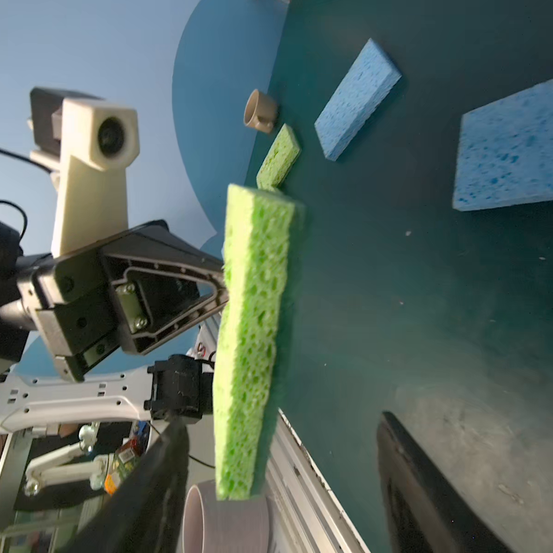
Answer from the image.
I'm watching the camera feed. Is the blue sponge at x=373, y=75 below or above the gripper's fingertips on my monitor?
above
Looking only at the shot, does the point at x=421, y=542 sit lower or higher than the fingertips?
lower
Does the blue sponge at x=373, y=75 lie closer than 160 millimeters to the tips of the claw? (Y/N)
N
